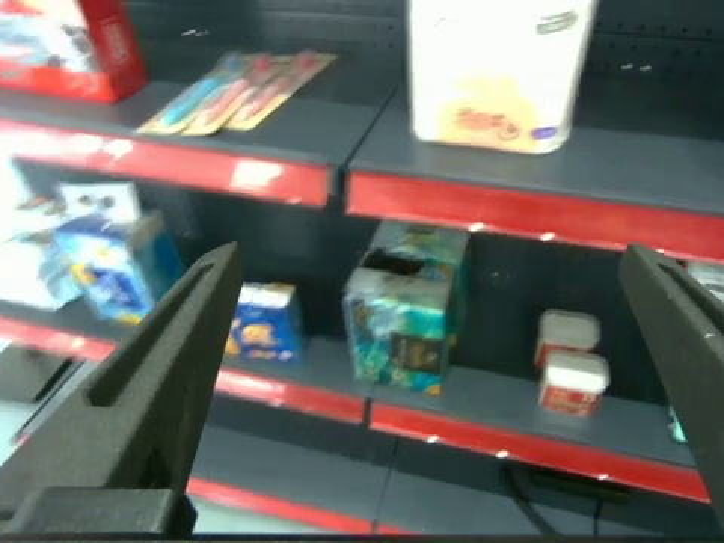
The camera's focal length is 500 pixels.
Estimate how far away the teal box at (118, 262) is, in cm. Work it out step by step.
Physical size ~ 16.0 cm
Opposite edges: (80, 284), (169, 235)
Size in pixels = sqrt((169 - 80)**2 + (284 - 235)**2) = 102 px
Distance = focal length * physical size / size in pixels = 500 * 16.0 / 102 = 78.4 cm
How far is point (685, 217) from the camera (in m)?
0.428
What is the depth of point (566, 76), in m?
0.443
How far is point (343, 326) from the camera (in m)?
0.830
